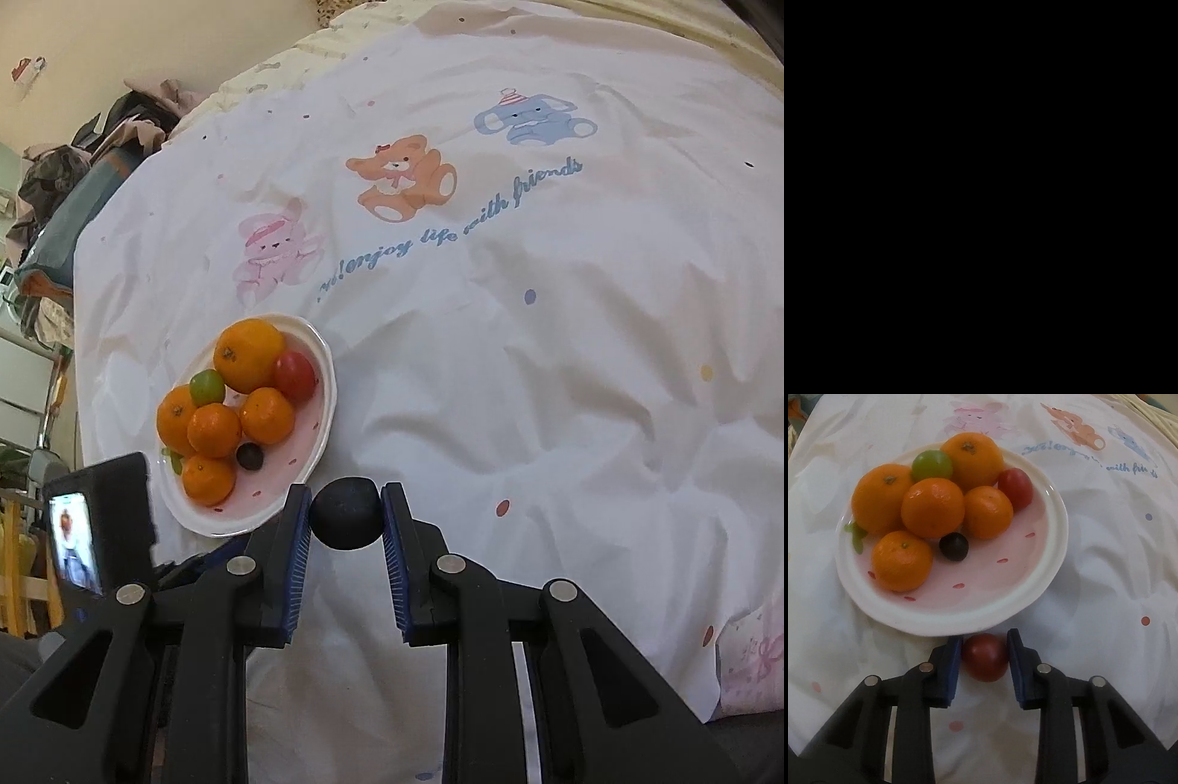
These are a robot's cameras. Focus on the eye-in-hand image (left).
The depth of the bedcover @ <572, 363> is 8.1 inches.
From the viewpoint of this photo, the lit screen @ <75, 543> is 3.9 inches away.
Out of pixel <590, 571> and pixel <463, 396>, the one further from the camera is pixel <463, 396>.
